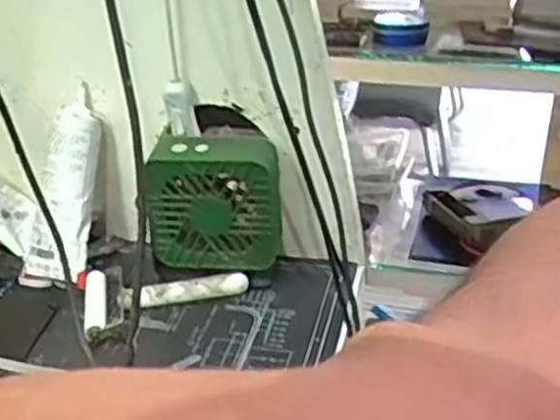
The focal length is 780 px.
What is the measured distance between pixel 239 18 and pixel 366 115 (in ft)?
4.460

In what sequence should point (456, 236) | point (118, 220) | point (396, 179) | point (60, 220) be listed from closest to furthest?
point (60, 220)
point (118, 220)
point (456, 236)
point (396, 179)

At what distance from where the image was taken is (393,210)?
112.3cm

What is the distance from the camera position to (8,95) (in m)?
0.634

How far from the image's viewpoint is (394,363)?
0.456 feet

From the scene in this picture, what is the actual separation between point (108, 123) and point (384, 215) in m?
0.590

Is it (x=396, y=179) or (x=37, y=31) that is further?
(x=396, y=179)

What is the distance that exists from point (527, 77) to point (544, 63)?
23 millimetres

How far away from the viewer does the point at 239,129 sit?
598mm

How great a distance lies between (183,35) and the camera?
555 millimetres

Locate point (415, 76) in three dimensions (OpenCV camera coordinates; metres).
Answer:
(0.139, -0.137, 0.799)

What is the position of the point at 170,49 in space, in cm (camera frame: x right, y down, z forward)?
(-7.8, -11.4, 55.4)

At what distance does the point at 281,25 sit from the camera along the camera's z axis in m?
0.463

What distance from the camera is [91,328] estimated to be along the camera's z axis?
54.8 centimetres

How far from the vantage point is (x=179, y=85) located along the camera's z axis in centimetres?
56.9

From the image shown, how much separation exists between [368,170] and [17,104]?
54.3 cm

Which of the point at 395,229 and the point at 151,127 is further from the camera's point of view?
the point at 395,229

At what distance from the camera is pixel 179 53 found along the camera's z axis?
558mm

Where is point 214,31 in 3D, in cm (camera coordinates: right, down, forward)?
(-4.7, -12.7, 55.5)

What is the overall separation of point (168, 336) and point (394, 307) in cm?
70.5

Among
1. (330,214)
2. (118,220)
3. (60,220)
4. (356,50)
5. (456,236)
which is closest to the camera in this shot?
(330,214)

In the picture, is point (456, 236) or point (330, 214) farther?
point (456, 236)

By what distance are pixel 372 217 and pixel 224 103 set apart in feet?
1.736
